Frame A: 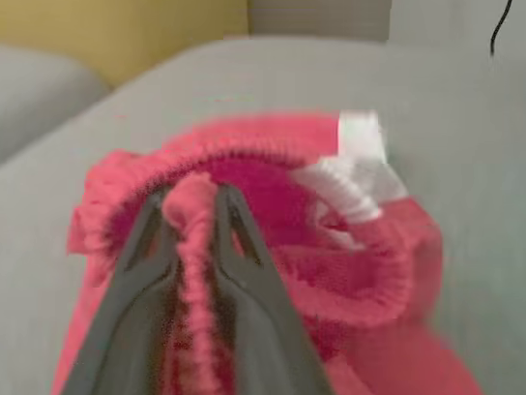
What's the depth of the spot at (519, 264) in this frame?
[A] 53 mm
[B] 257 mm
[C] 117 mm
[B] 257 mm

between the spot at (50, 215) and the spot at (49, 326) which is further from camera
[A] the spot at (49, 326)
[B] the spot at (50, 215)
[B] the spot at (50, 215)

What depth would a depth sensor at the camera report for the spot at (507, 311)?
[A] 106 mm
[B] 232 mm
[B] 232 mm

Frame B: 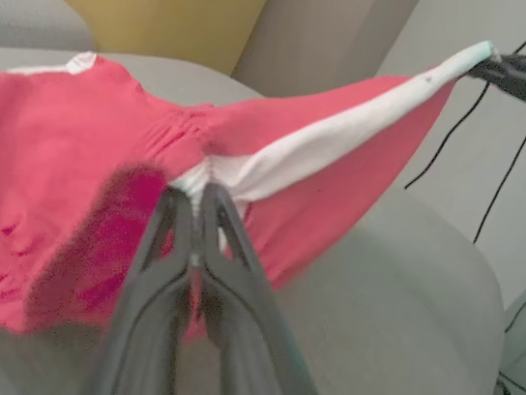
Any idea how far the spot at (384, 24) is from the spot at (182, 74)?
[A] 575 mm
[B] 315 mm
[A] 575 mm

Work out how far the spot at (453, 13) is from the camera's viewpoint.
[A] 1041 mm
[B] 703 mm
[A] 1041 mm

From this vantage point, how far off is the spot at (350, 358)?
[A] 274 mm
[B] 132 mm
[A] 274 mm

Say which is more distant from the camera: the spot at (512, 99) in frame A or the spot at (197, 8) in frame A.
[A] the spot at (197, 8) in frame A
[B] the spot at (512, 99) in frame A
[A] the spot at (197, 8) in frame A

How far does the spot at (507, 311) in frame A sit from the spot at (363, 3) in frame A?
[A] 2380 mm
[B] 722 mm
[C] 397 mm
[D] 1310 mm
[B] 722 mm

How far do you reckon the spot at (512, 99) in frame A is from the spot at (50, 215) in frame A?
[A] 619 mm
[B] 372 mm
[B] 372 mm

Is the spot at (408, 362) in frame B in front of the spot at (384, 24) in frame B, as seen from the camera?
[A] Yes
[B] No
[A] Yes

